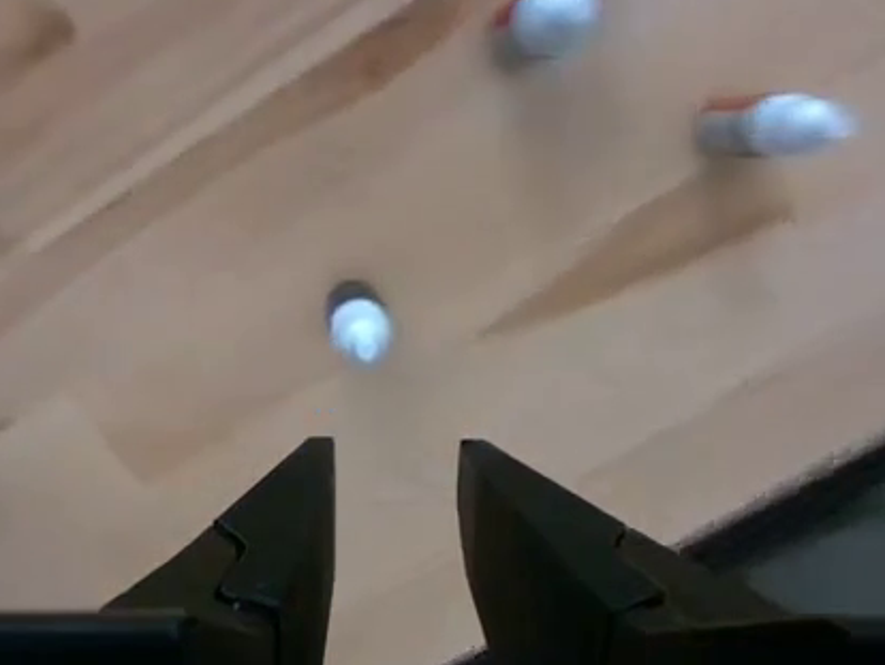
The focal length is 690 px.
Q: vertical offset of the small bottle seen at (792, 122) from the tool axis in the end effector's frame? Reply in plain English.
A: For the arm to point straight at the small bottle seen at (792, 122), its up/down shift in the tool frame is 5.1 centimeters up.
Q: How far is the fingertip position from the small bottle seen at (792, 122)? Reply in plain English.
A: Right now, the small bottle seen at (792, 122) is 16.2 centimeters from the gripper tips.
